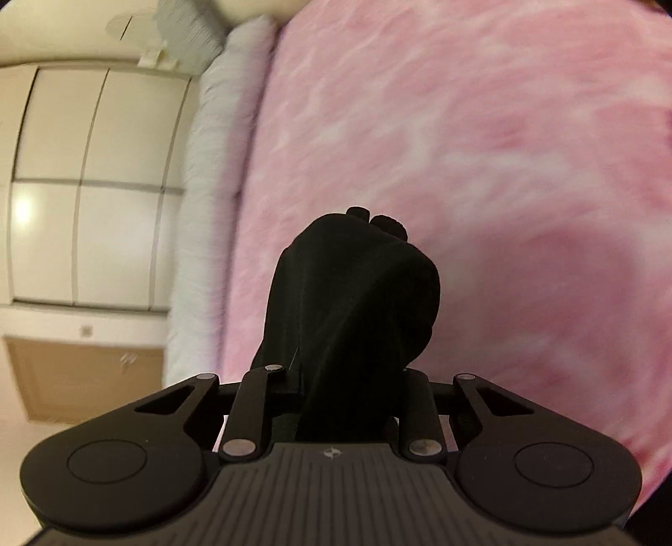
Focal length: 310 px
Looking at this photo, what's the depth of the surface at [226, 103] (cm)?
69.2 centimeters.
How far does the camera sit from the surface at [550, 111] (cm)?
15.4 centimeters.
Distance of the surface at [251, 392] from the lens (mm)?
81 millimeters.
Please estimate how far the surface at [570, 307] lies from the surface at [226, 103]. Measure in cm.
84.4 centimeters.
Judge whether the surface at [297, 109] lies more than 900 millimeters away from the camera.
No.
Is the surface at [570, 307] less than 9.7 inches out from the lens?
Yes.
